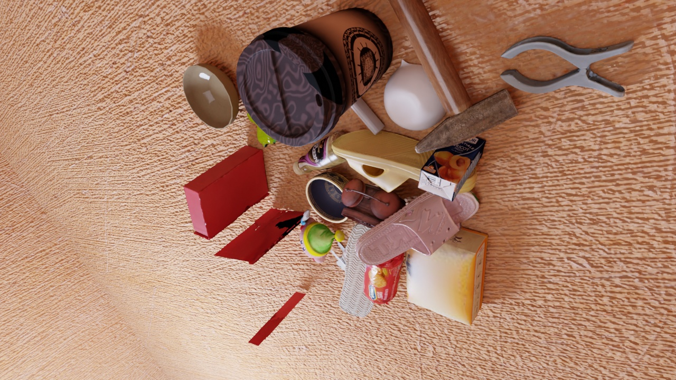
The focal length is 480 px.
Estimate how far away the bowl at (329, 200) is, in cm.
103.1
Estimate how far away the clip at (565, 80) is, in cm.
64.9
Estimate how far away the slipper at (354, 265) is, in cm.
110.6
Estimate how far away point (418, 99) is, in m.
0.786
